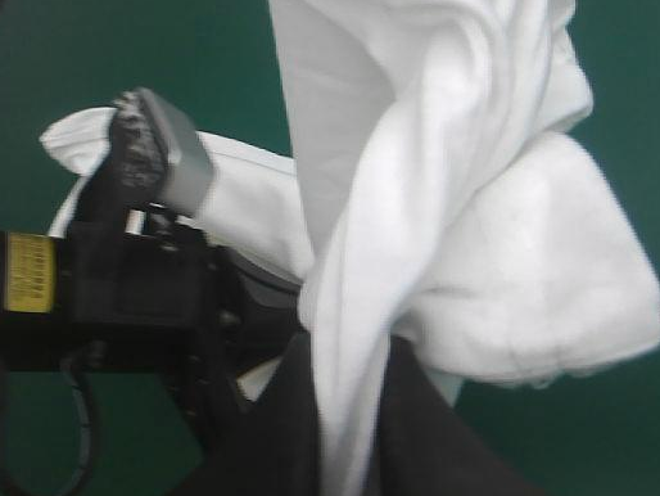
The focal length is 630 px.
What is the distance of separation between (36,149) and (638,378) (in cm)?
52.3

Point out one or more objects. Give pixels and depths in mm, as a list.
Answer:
- table (647, 86): 277 mm

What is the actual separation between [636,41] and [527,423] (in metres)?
0.178

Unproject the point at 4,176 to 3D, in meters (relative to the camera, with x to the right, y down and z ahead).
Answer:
(-0.305, -0.067, 0.600)

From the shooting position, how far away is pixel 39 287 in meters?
0.231

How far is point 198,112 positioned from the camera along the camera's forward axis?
0.458 meters

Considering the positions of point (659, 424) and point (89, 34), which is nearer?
point (659, 424)

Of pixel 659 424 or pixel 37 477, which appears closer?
pixel 659 424

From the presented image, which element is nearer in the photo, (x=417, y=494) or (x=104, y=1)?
(x=417, y=494)

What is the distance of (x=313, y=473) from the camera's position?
3.30 inches

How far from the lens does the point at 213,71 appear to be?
18.04 inches

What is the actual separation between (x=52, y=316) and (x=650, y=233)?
0.239 meters

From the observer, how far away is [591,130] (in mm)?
289

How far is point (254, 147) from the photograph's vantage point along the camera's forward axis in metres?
0.416

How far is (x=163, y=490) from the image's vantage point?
0.396 metres

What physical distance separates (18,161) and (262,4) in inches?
11.75

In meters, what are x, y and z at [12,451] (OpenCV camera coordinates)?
(-0.237, 0.152, 0.491)

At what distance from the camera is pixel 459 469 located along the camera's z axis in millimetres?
76
